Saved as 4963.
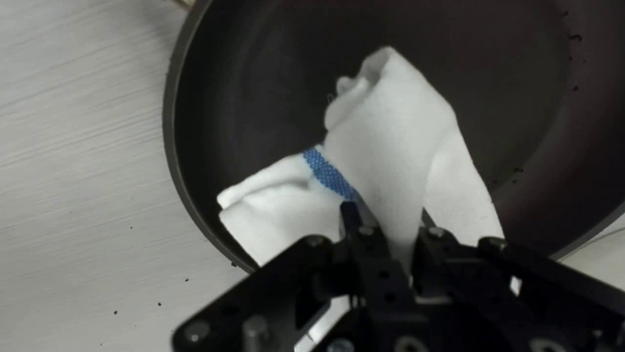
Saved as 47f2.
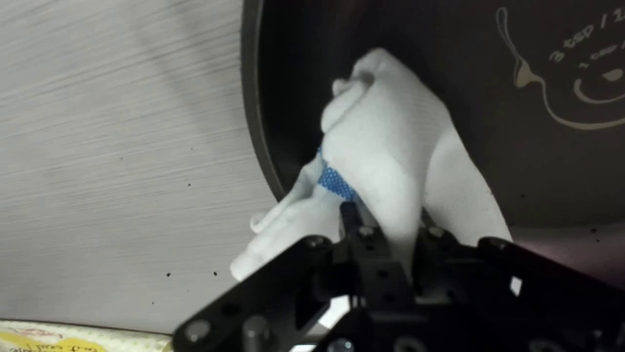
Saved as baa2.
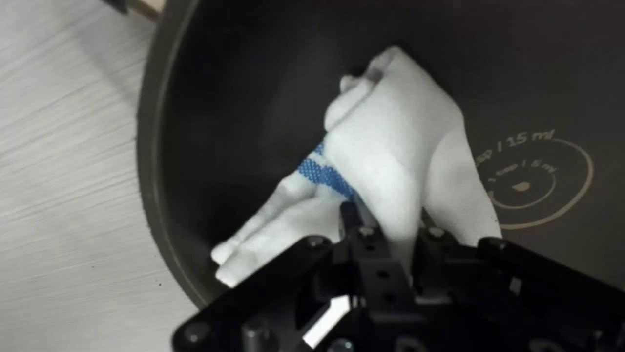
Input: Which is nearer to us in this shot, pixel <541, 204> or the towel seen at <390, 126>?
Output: the towel seen at <390, 126>
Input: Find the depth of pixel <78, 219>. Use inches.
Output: about 9.1 inches
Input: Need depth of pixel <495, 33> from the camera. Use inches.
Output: about 5.2 inches
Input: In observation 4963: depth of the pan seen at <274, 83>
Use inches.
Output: about 9.4 inches
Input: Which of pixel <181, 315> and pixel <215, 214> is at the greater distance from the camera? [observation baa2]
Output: pixel <181, 315>
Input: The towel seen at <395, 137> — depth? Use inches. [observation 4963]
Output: about 5.9 inches
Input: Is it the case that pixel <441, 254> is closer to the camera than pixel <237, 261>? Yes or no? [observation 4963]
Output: yes
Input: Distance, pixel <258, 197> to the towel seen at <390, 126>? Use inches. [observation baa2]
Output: about 3.2 inches
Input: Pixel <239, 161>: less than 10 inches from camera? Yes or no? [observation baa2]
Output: yes
